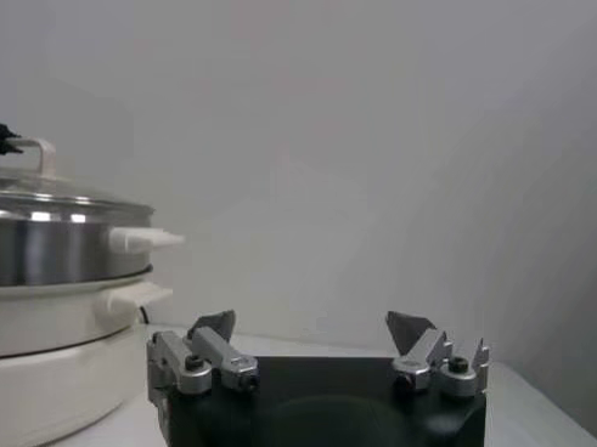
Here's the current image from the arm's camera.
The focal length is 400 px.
Input: From the viewpoint of this shot, is the steamer at (11, 256) under 22 cm away? True or false?
Output: False
Input: Tell me the distance between the spot at pixel (235, 134) and the steamer at (11, 256). Tell me briefly.
Output: Around 47.3 cm, point to point.
Input: What's the straight distance from the spot at pixel (43, 271) over to the spot at pixel (348, 103)? Answer in a sentence.
Output: I get 55.3 cm.
